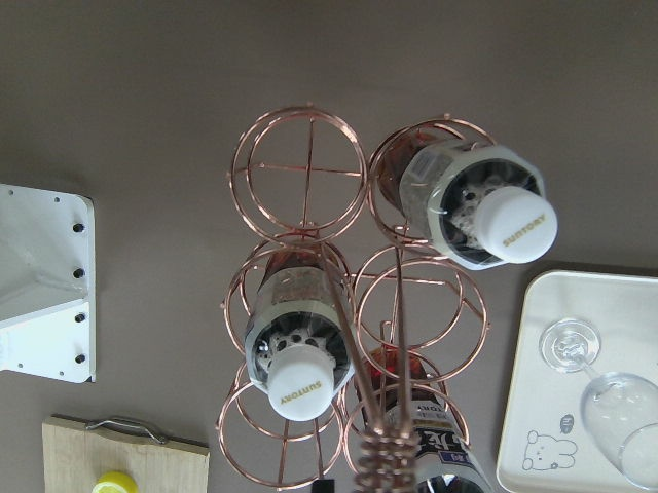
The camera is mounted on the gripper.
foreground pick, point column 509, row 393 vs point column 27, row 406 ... Point column 509, row 393
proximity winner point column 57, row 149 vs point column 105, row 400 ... Point column 57, row 149
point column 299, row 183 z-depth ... 555 mm
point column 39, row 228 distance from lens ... 594 mm
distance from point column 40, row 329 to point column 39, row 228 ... 140 mm
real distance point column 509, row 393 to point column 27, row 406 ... 668 mm
